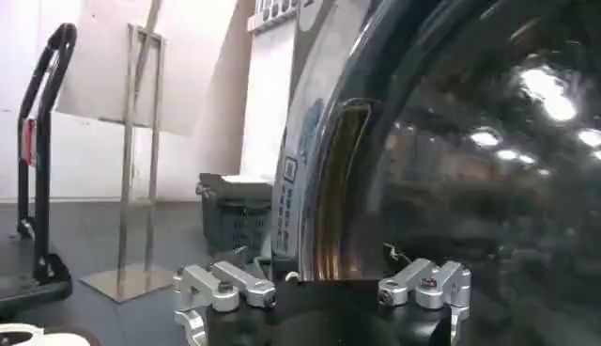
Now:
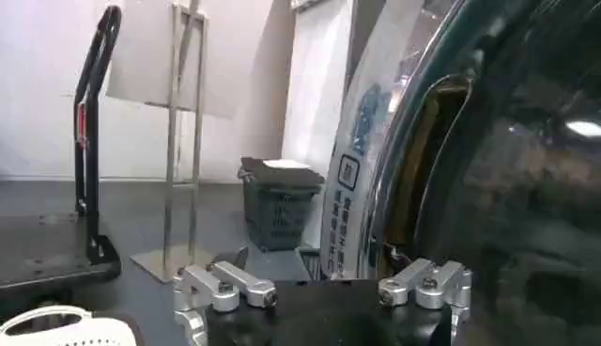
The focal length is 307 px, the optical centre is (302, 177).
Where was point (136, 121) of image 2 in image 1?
[87, 138]
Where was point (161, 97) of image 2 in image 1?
[115, 113]
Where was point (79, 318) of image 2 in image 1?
[30, 335]
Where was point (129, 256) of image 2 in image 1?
[78, 278]
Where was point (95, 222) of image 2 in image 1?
[44, 240]
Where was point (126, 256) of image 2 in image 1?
[75, 277]
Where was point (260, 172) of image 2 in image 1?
[219, 187]
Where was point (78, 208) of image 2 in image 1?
[21, 228]
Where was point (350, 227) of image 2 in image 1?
[284, 211]
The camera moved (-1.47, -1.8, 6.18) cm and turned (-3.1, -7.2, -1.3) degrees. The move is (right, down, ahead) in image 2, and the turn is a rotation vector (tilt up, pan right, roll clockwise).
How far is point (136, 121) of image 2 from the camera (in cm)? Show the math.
Match in image 1: (87, 138)
Lens distortion: small
With the camera's turn undone = (87, 138) rotated by (3.1, 7.2, 1.3) degrees = (140, 120)
Shift in x = 140 - 136 = 4 px, too small to triangulate
Estimated depth ≈ 258.3 cm
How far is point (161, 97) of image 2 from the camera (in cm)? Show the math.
Match in image 1: (115, 113)
Lens distortion: small
With the camera's turn undone = (115, 113) rotated by (3.1, 7.2, 1.3) degrees = (164, 97)
Shift in x = 164 - 161 = 3 px, too small to triangulate
Estimated depth ≈ 122.2 cm
